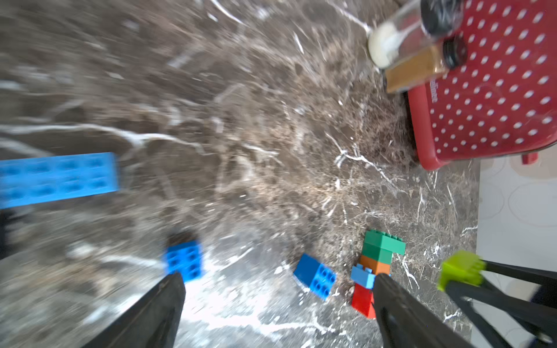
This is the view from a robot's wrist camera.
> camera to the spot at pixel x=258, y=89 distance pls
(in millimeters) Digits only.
251
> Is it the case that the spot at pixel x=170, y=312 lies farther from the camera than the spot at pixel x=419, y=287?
No
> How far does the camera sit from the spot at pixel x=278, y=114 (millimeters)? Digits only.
263
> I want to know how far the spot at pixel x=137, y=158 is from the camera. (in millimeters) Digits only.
191
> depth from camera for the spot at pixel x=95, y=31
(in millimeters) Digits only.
179
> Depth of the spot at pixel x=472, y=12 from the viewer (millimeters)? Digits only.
286
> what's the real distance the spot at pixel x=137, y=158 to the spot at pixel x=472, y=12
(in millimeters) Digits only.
483
